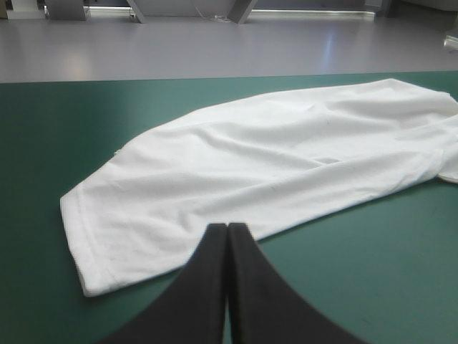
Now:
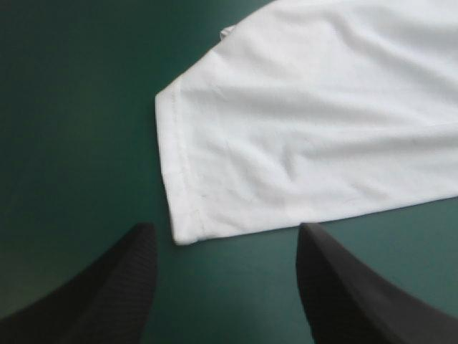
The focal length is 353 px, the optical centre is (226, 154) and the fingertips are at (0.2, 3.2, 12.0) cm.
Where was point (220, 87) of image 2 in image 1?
[117, 180]
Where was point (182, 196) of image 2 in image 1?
[91, 261]
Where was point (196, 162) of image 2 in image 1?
[103, 238]
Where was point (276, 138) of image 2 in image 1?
[171, 208]
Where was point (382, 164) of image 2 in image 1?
[257, 209]
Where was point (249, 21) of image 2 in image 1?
[135, 141]
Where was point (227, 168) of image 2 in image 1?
[132, 236]
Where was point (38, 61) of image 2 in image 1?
out of view
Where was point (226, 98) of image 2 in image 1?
[124, 189]
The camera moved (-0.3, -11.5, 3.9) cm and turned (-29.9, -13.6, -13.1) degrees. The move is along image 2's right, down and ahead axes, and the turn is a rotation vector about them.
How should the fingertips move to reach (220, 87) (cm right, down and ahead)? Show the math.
Match in image 1: (117, 180)
Lens distortion: small
Corrected for the turn = (117, 180) rotated by (29.9, 13.6, 13.1) degrees = (217, -30)
Shift in y = -30 - 87 = -117 px
Pixels from centre = -30 - 154 = -184 px
Depth = (focal length · move down - pixels from centre · move ahead) / shift = (353 · (-11.5) - (-184) · 3.9) / (-117) = (-4059.5 - (-717.6)) / (-117) = -3341.9 / (-117) = 28.6 cm
Right of the camera = (x - centre x) · depth / focal length = (220 - 226) · 28.6 / 353 = -0.5 cm
Down from the camera = (y - centre y) · depth / focal length = (87 - 154) · 28.6 / 353 = -5.4 cm
From the fingertips = (right, down, depth) - fingertips = (-0.5, -5.4, 28.6) - (0.2, 3.2, 12.0) = (-0.7, -8.6, 16.6) cm
Would the fingertips close on that exact spot? no
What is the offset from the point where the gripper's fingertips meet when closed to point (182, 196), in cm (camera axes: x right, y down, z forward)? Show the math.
Match in image 1: (91, 261)
Lens distortion: small
Corrected for the turn = (91, 261) rotated by (29.9, 13.6, 13.1) degrees = (183, 50)
Shift in y = 50 - 196 = -146 px
Pixels from centre = 50 - 154 = -104 px
Depth = (focal length · move down - pixels from centre · move ahead) / shift = (353 · (-11.5) - (-104) · 3.9) / (-146) = (-4059.5 - (-405.6)) / (-146) = -3653.9 / (-146) = 25.0 cm
Right of the camera = (x - centre x) · depth / focal length = (182 - 226) · 25.0 / 353 = -3.1 cm
Down from the camera = (y - centre y) · depth / focal length = (196 - 154) · 25.0 / 353 = 3.0 cm
From the fingertips = (right, down, depth) - fingertips = (-3.1, 3.0, 25.0) - (0.2, 3.2, 12.0) = (-3.3, -0.2, 13.0) cm
Would the fingertips close on that exact spot? no
